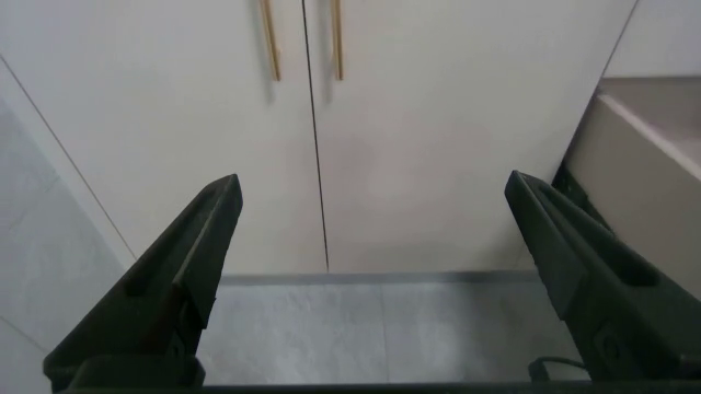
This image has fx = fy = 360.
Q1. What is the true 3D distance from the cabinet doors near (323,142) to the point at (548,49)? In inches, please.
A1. Approximately 13.3in.

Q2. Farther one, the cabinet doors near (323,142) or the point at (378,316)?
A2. The point at (378,316) is the farther one.

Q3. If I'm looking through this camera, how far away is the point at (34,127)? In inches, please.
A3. Approximately 20.3in.

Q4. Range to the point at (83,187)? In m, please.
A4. Looks like 0.597m.

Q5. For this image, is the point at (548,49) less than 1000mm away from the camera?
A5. Yes

